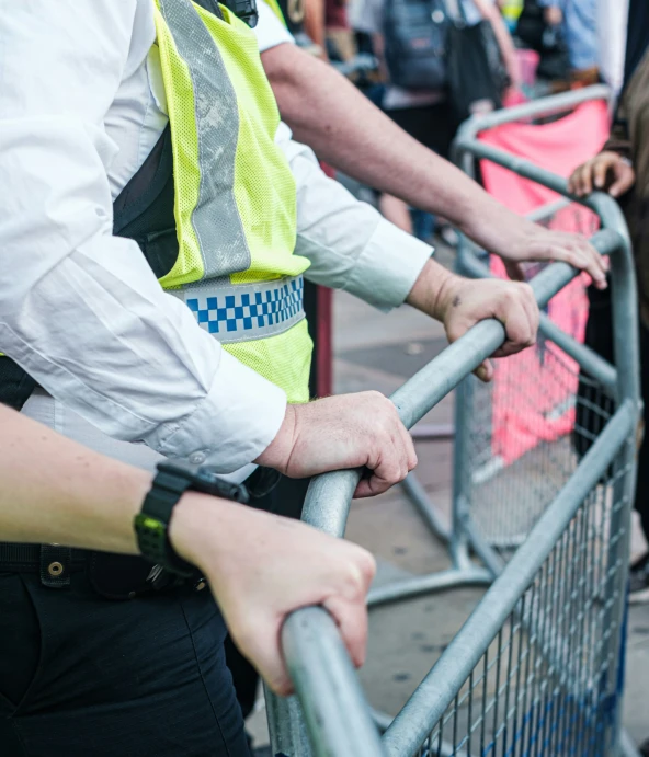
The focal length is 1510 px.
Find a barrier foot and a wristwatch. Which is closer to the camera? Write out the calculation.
Barrier foot: at (429, 584), depth ≈ 266.1 cm
Wristwatch: at (164, 507), depth ≈ 114.4 cm
Comparison: 114.4 < 266.1
Answer: wristwatch
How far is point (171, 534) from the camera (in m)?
1.14
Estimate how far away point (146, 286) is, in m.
1.28
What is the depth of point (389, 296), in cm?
172.6
